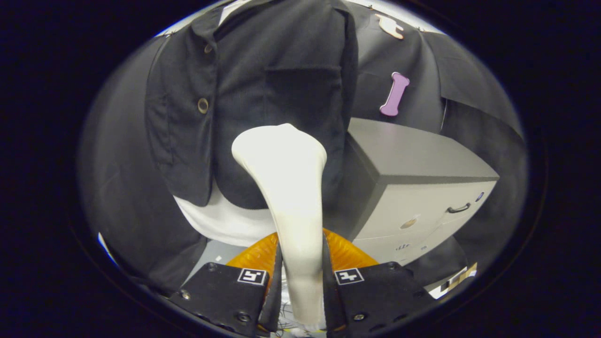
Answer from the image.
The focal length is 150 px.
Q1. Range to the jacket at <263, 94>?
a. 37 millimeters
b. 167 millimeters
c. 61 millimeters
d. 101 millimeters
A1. b

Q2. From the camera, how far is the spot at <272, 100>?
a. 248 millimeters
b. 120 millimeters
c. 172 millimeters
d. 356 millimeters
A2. c

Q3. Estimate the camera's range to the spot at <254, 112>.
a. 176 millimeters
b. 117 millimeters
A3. a

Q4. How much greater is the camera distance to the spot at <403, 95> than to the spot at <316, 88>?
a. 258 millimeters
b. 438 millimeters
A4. b

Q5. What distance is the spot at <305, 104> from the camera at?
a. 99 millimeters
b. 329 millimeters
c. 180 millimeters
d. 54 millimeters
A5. c

